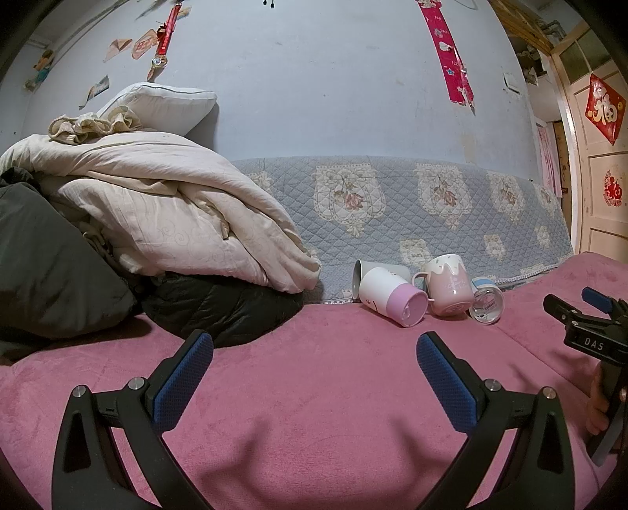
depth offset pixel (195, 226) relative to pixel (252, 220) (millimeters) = -65
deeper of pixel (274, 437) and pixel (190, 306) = pixel (190, 306)
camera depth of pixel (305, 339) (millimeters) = 318
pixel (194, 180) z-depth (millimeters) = 318
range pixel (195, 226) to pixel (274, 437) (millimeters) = 267
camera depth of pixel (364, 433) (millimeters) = 154
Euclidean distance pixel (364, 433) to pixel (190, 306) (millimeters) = 250
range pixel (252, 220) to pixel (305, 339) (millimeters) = 194
